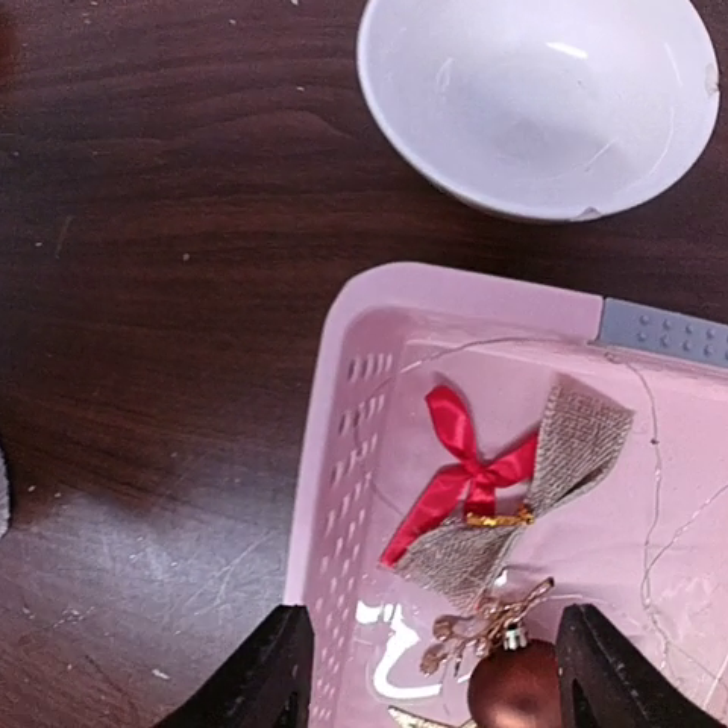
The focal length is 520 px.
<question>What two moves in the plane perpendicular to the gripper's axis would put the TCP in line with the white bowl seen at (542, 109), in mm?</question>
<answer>right: 44 millimetres and up: 104 millimetres</answer>
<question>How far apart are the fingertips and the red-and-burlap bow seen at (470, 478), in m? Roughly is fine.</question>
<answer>roughly 0.11 metres</answer>
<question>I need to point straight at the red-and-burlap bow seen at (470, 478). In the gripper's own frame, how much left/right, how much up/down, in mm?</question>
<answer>right: 15 millimetres and down: 35 millimetres</answer>
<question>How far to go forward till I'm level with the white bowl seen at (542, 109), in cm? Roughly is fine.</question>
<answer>roughly 15 centimetres</answer>
